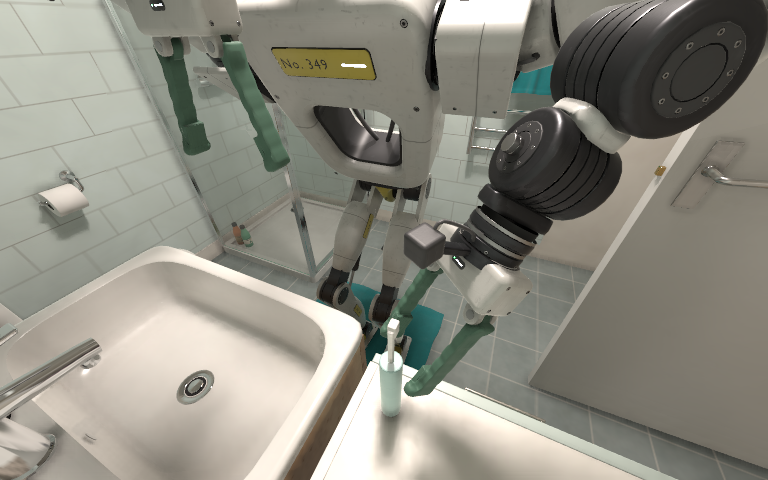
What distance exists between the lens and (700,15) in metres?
0.14

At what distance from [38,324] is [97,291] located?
93 mm

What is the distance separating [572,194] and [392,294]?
74.1 cm

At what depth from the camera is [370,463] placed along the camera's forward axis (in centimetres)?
35.4

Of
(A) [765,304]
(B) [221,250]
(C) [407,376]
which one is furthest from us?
(B) [221,250]

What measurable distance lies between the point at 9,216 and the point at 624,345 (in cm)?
229.7

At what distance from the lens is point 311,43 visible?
0.48 meters

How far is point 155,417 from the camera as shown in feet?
1.66

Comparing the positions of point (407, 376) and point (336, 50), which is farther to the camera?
point (336, 50)

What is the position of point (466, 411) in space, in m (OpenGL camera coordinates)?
(0.121, -0.251, -0.400)

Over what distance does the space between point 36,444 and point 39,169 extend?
1.34m

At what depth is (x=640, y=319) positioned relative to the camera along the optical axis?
82.8 centimetres

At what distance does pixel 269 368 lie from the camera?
574mm

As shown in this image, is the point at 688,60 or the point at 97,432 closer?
the point at 688,60

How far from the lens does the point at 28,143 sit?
41.84 inches

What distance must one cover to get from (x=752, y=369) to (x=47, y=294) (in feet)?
8.48

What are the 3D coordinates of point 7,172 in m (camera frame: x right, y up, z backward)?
(-1.422, 0.255, -1.034)

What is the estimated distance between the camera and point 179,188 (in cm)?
160.7

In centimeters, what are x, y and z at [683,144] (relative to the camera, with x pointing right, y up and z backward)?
(62.6, 20.0, -57.2)

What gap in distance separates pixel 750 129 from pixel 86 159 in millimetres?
2144

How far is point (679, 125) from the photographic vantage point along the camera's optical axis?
6.93 inches

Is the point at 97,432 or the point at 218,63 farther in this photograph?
the point at 218,63

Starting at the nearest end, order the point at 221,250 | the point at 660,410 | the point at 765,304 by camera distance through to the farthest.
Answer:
the point at 765,304 < the point at 660,410 < the point at 221,250
